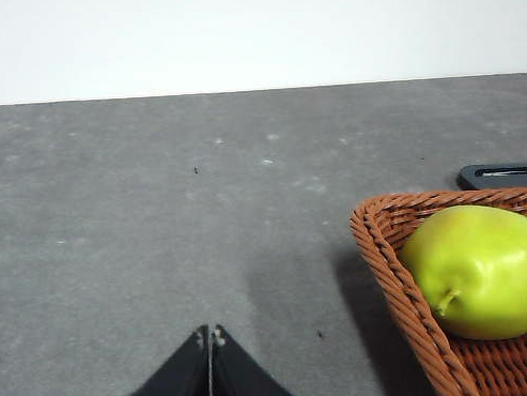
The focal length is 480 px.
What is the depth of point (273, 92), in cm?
72.7
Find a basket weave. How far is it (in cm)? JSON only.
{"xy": [487, 382], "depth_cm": 24.7}
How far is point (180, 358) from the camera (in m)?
0.109
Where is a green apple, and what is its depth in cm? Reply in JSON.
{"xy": [474, 258], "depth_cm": 23.2}
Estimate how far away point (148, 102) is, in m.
0.714
